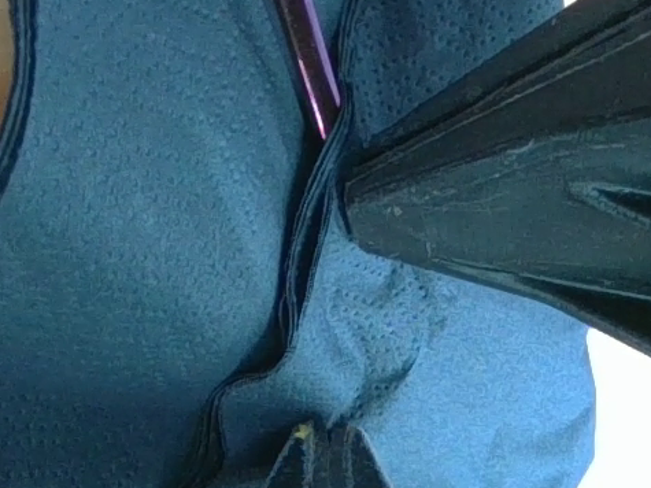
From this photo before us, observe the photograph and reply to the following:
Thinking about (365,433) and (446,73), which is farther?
(365,433)

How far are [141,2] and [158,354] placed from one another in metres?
0.043

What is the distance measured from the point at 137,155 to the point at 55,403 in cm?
3.2

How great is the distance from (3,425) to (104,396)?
13 millimetres

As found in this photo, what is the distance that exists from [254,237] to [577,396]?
0.105 m

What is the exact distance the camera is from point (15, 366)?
0.336 ft

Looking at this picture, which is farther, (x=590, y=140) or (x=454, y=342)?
(x=454, y=342)

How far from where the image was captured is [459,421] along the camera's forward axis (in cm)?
16.8

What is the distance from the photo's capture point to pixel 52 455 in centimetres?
11.0

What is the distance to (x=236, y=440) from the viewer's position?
0.128 metres

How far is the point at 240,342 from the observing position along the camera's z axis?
0.124 metres

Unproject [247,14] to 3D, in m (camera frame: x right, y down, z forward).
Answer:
(-0.009, -0.027, 0.109)

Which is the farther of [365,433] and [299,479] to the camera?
[365,433]

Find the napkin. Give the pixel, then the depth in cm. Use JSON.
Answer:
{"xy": [124, 243], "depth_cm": 10.6}

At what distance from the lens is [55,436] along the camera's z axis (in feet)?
0.358

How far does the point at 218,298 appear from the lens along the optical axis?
0.118 m

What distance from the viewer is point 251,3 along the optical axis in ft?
0.358

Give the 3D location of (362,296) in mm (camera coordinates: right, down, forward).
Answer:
(6, 8, 138)
